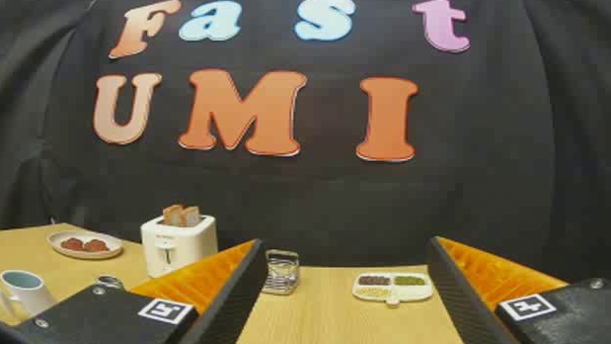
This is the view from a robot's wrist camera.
Which is the far one, the white divided dish near 394,287 or the white toaster near 177,241?
Options: the white divided dish | the white toaster
=> the white divided dish
Give the depth of the surface at 397,18 relative to the camera.
Options: 88cm | 56cm
=> 88cm
How far is the white toaster near 177,241 to the white divided dish near 394,287?
Options: 48cm | 92cm
=> 48cm
Where along the depth axis is the surface at 495,146, counting from the camera?
Options: 129cm | 84cm | 198cm | 303cm
=> 84cm
what is distance of the surface at 223,83 to the camera
Options: 91cm | 163cm
=> 91cm
Depth reading at the surface at 239,95?
Options: 90cm | 46cm | 176cm
=> 90cm
